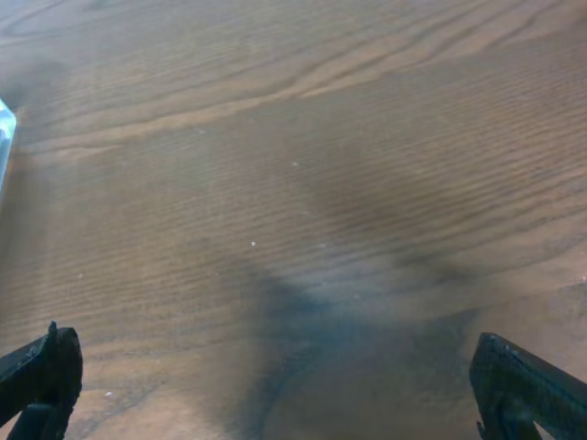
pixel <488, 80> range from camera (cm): 27.5
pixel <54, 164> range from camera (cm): 29.6
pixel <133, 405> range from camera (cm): 19.2
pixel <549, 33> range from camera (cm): 29.1
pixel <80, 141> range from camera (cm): 30.6
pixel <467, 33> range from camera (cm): 30.4
